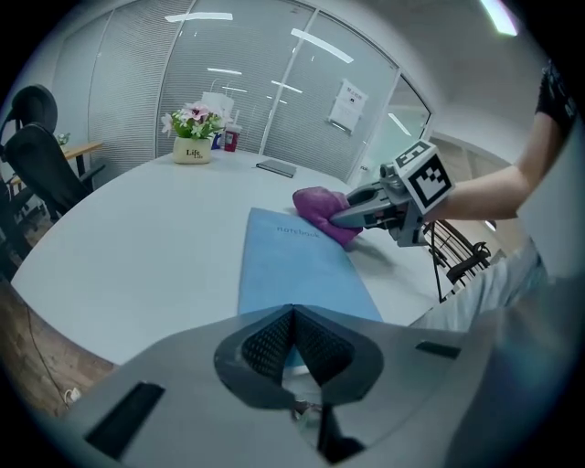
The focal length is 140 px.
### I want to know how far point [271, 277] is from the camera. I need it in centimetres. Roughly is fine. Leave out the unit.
14

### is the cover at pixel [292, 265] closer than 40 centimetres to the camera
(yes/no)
Yes

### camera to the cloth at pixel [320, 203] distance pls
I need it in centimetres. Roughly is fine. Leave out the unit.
23

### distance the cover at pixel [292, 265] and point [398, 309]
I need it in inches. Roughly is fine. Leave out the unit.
7

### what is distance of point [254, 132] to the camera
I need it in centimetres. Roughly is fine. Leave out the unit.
111

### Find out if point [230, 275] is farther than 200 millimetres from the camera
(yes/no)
No

